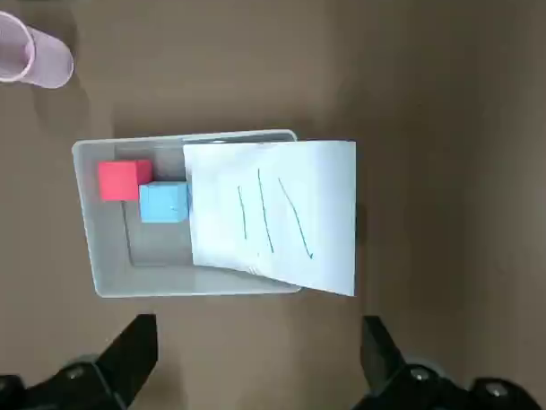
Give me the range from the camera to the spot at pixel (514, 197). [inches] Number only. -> 22.6
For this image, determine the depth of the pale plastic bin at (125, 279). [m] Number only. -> 0.593
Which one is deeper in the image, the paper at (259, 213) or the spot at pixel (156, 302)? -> spot at pixel (156, 302)
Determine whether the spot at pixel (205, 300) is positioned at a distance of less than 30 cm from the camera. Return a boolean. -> False
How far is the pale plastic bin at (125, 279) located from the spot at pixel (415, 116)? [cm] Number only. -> 55.4
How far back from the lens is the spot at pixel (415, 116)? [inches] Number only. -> 22.1
